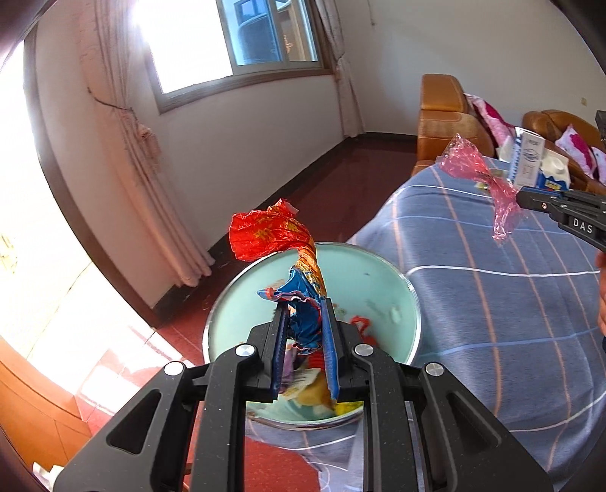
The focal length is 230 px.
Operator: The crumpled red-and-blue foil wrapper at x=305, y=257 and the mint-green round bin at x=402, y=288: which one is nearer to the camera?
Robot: the crumpled red-and-blue foil wrapper
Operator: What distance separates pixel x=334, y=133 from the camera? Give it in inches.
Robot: about 84.7 in
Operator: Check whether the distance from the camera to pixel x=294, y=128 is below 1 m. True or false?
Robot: false
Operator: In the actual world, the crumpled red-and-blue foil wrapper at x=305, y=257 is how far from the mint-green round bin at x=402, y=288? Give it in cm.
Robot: about 12.8 cm
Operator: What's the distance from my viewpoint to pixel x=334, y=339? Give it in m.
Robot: about 0.084 m
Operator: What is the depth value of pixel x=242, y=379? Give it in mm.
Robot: about 65 mm
